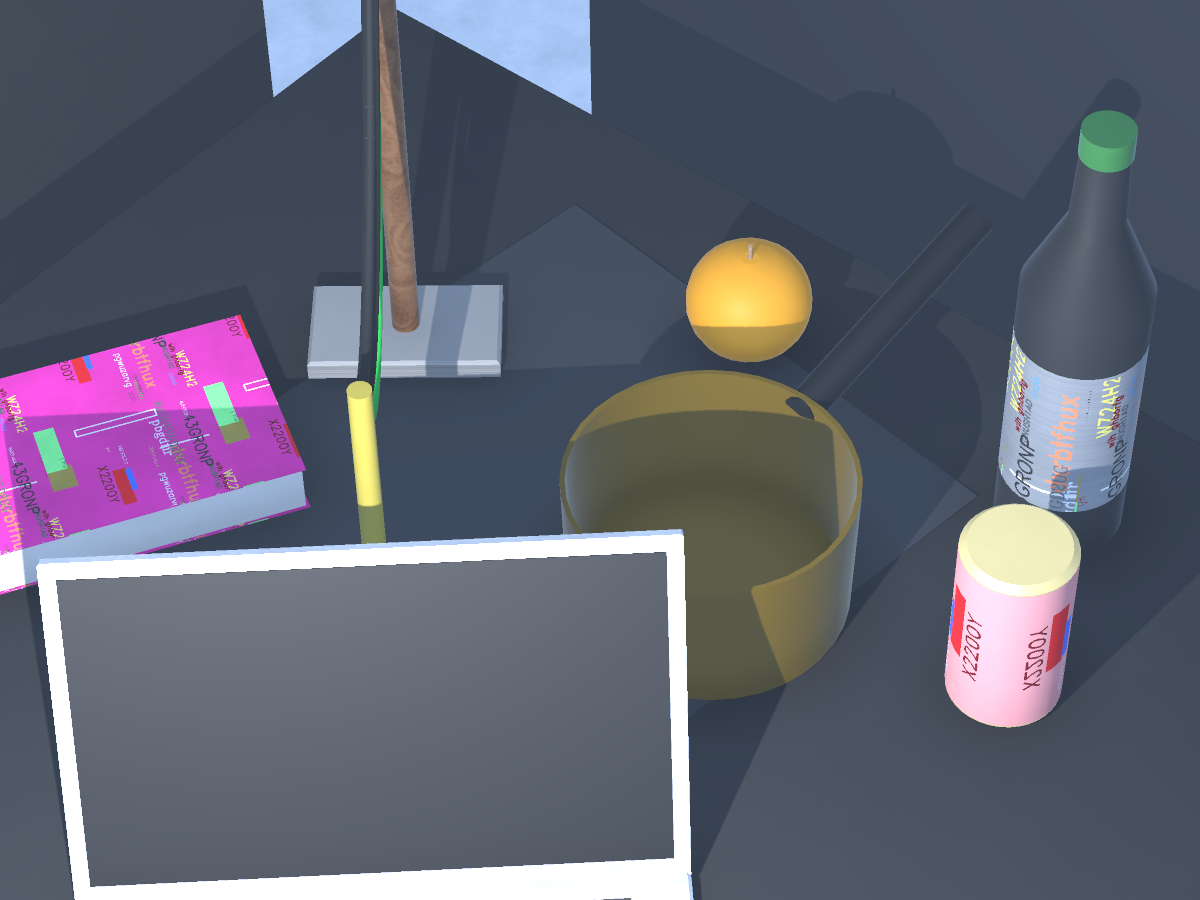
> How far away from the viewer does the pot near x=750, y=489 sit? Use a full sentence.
In camera coordinates, the pot near x=750, y=489 has a depth of 6 ft.
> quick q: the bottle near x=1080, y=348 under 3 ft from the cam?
no
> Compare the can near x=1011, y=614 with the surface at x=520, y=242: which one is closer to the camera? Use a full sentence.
Between the can near x=1011, y=614 and the surface at x=520, y=242, the one more in the foreground is the can near x=1011, y=614.
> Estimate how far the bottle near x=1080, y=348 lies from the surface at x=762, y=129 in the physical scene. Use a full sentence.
In the real scene, the surface at x=762, y=129 and the bottle near x=1080, y=348 are separated by 2 ft, point to point.
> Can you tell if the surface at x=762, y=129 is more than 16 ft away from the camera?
no
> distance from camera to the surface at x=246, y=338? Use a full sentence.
Measured from the camera, the surface at x=246, y=338 is 7 ft away.
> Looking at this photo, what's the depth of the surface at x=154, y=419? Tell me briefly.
The camera depth at the surface at x=154, y=419 is 6 ft.
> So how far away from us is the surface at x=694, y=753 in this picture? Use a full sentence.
Measured from the camera, the surface at x=694, y=753 is 6 ft away.
